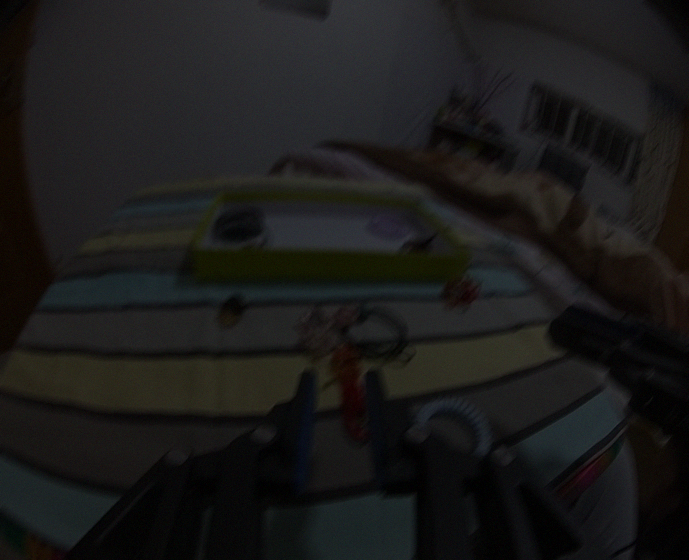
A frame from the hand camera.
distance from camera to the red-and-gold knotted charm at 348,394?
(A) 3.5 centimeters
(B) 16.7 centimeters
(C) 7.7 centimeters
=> (B) 16.7 centimeters
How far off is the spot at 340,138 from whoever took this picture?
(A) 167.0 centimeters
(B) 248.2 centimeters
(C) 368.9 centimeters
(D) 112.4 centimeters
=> (A) 167.0 centimeters
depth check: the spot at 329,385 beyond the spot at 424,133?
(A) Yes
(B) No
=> (B) No
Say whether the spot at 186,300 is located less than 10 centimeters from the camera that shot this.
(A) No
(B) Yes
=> (A) No
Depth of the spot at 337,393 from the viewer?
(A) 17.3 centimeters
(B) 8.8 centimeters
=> (A) 17.3 centimeters
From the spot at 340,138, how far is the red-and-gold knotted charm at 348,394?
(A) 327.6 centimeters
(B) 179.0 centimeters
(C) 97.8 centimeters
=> (B) 179.0 centimeters
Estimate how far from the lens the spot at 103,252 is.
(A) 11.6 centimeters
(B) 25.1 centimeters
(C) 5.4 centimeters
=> (B) 25.1 centimeters
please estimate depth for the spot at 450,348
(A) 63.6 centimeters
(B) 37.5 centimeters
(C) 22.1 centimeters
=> (C) 22.1 centimeters
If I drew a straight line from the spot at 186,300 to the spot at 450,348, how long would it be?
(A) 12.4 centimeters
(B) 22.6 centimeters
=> (B) 22.6 centimeters
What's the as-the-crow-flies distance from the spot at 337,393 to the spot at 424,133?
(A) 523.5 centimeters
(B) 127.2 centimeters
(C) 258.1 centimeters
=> (C) 258.1 centimeters
